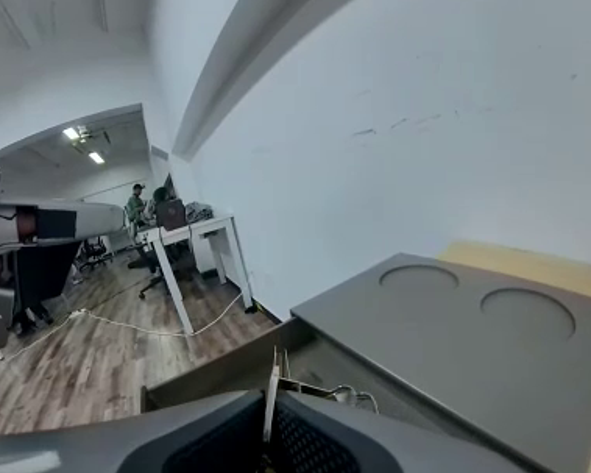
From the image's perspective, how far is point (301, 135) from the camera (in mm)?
826

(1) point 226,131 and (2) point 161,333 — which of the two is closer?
(1) point 226,131

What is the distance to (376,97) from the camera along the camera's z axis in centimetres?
54.7

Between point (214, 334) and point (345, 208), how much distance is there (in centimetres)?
139.6

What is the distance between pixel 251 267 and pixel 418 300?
1565 millimetres

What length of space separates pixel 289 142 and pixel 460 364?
2.939 ft

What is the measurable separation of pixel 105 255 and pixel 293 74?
631.8 cm

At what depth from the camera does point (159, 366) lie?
129.0 centimetres

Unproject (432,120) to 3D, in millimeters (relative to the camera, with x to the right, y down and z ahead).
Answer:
(285, -248, 455)

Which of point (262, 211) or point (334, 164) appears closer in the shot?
point (334, 164)

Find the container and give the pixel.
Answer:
[214, 375]

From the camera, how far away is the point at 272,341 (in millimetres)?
226

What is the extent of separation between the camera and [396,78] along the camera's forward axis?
0.489 metres

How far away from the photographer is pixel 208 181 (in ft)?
6.708

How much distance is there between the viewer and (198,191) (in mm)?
2492

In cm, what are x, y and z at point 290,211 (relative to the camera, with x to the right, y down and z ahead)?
(-2.0, -10.9, 103.0)

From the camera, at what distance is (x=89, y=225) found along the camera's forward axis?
0.445 ft

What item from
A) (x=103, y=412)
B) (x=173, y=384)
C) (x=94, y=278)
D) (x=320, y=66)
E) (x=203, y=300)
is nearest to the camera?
(x=173, y=384)
